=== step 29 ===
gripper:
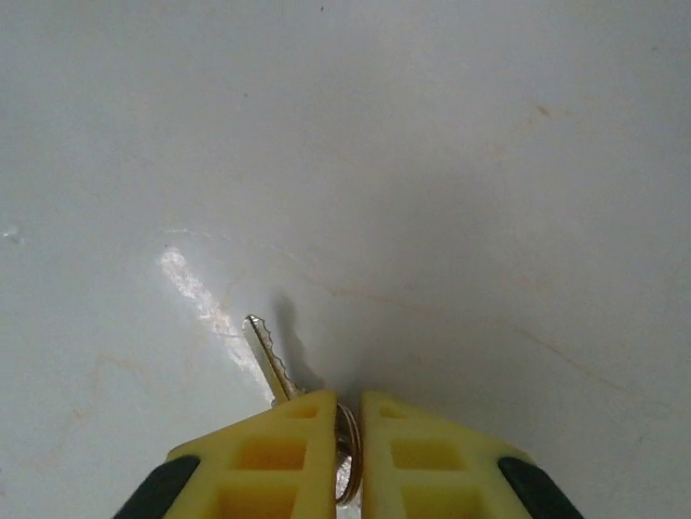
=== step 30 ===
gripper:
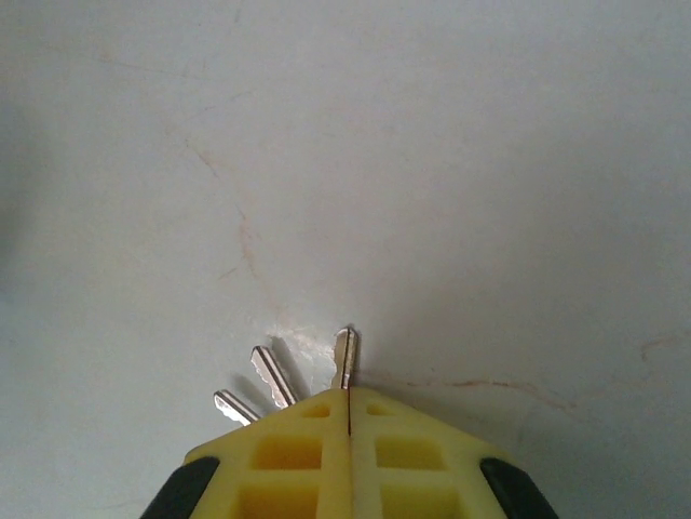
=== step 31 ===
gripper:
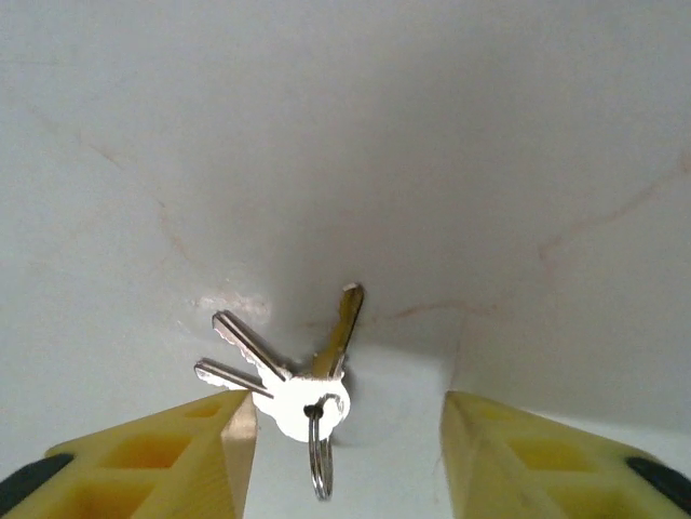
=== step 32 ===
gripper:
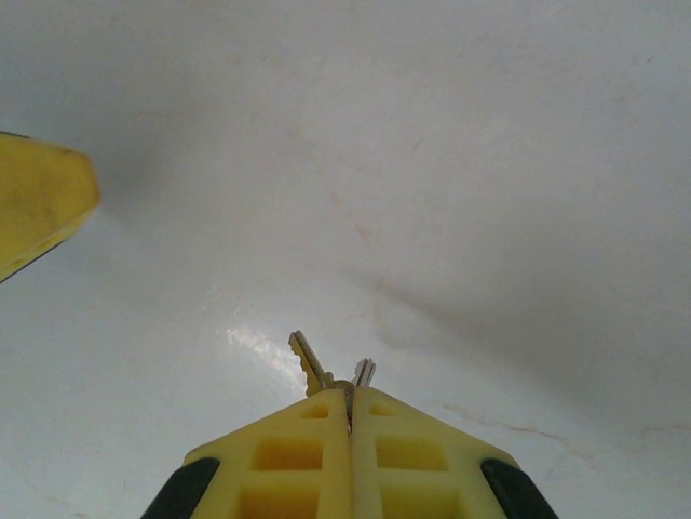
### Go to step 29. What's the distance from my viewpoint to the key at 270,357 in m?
Approximately 0.097 m.

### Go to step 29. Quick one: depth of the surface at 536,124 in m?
About 0.084 m from the camera.

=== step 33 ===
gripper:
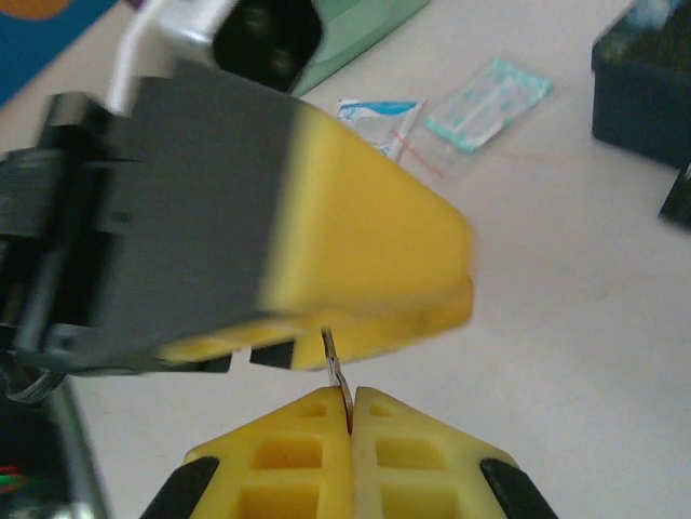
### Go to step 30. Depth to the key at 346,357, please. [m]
Roughly 0.095 m.

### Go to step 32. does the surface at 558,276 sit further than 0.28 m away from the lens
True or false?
False.

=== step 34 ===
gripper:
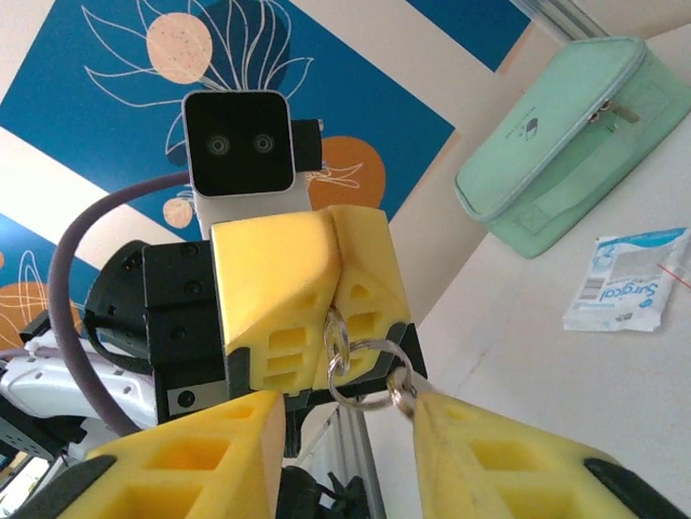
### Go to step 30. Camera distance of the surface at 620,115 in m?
Approximately 0.067 m.

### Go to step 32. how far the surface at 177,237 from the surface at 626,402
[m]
About 0.165 m, straight-line.

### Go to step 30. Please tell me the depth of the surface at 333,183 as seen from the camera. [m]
It's roughly 0.090 m from the lens.

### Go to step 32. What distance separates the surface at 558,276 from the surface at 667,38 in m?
They're about 0.068 m apart.

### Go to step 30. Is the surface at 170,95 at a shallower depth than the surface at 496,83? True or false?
False.

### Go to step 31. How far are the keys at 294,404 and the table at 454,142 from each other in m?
~0.075 m

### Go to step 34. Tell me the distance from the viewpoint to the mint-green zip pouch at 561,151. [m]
Around 0.460 m.

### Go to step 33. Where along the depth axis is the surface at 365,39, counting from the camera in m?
Somewhere near 0.462 m.

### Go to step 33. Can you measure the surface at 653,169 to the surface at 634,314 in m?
It's about 0.105 m.

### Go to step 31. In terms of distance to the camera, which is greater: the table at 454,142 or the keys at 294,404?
The keys is farther.

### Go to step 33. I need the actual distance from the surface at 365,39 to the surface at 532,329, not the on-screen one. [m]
About 0.360 m.

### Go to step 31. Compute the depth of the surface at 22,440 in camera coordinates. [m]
Around 0.141 m.

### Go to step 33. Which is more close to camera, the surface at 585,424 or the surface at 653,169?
The surface at 585,424 sits closer.

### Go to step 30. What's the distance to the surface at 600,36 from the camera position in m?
0.067 m.

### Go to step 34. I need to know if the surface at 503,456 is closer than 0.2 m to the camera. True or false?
True.

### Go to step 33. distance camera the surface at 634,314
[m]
Somewhere near 0.240 m.

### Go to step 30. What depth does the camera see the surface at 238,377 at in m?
Looks like 0.110 m.

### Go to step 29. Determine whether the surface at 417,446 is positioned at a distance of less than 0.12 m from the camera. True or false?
True.

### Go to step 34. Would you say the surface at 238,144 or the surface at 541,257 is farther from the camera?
The surface at 541,257, I'd say.

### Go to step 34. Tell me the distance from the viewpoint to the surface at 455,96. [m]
I'd say 0.698 m.

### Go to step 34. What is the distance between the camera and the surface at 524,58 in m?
The surface at 524,58 sits about 0.695 m away.

